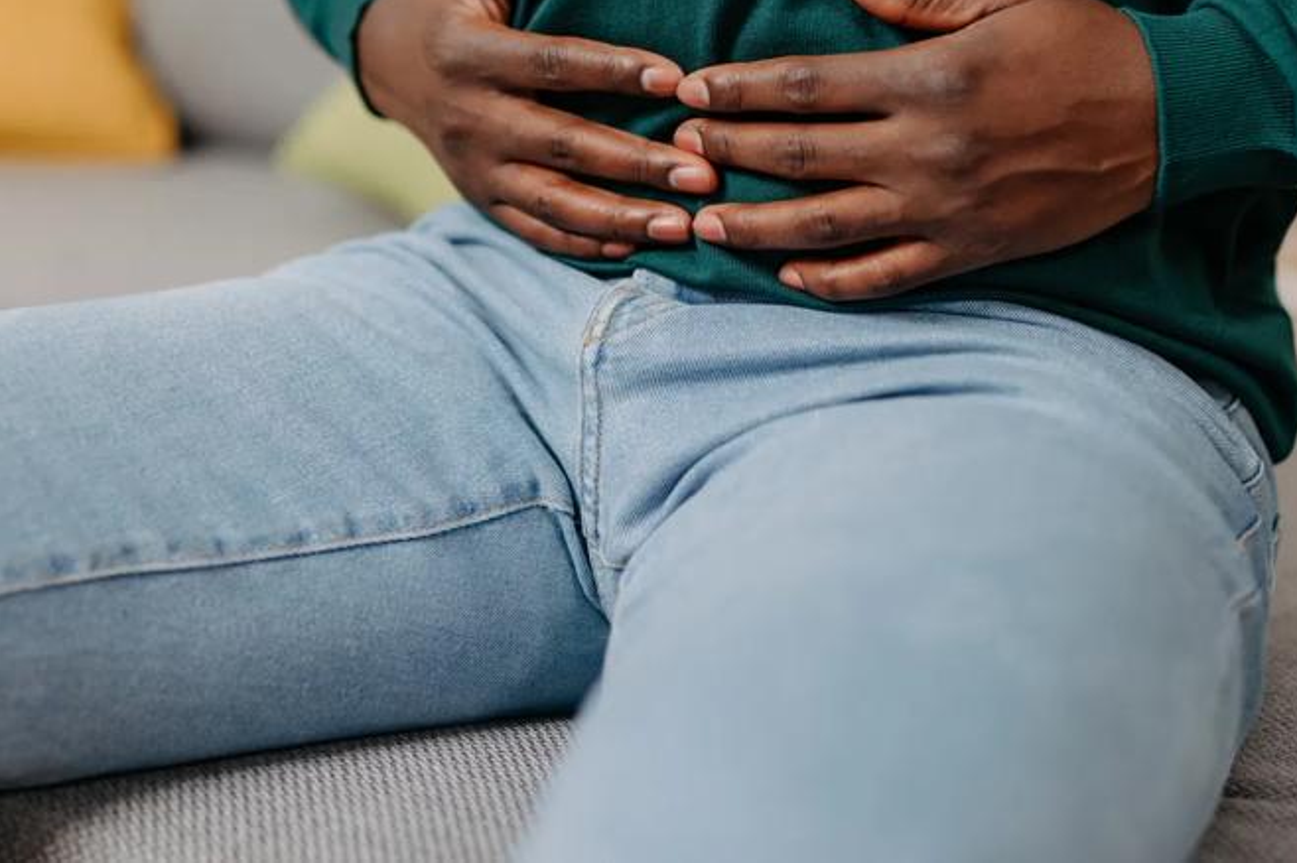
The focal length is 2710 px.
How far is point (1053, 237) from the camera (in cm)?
126.7
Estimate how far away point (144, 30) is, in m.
2.715
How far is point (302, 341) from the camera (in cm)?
132.4
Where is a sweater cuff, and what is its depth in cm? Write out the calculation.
Position in the image: (1215, 105)
Edge pixels: (1193, 10), (1236, 188)
Span in the image = √((1236 - 1193)² + (188 - 10)²) = 183 px
Physical span ≈ 8.5 cm
Depth = focal length × physical span / span in the image = 2710 × 8.5 / 183 = 125.9 cm
